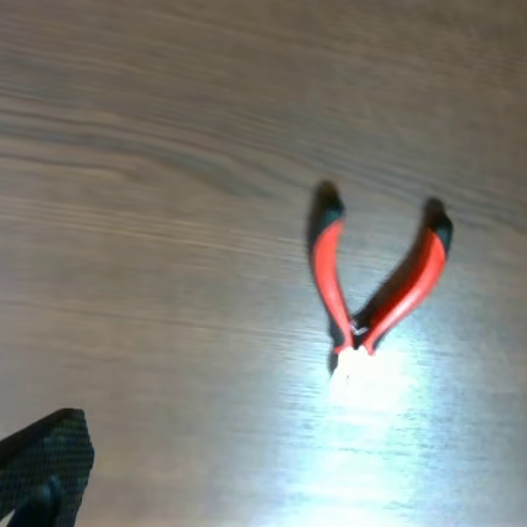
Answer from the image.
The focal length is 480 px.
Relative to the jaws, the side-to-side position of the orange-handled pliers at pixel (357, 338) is 0.8 inches to the right.
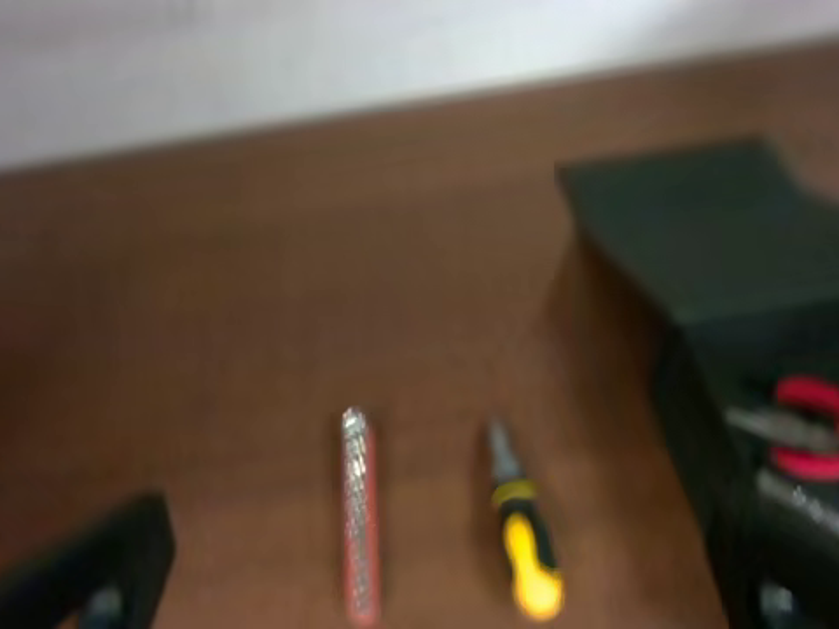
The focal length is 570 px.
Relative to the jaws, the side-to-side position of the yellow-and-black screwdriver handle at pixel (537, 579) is 1.9 inches to the right.
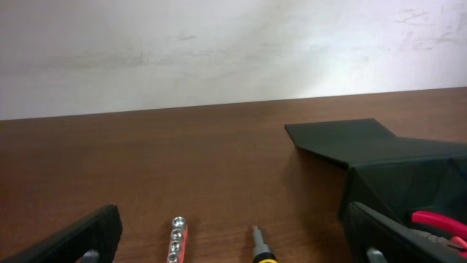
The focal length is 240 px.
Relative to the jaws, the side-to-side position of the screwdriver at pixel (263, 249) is 1.2 inches to the right.
